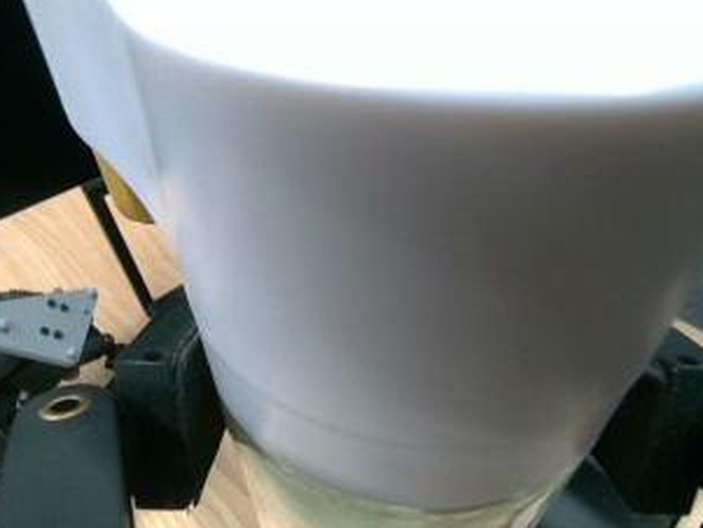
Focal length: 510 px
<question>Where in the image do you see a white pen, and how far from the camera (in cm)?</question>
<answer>I can't answer that: there isn't a white pen in the photo.</answer>
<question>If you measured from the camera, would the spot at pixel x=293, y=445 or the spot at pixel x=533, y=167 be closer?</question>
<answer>The spot at pixel x=533, y=167 is closest.</answer>
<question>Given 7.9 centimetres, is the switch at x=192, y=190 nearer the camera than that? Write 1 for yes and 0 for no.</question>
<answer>I can't answer that: there isn't a switch in the photo.</answer>
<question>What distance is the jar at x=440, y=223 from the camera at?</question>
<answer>About 4 centimetres.</answer>
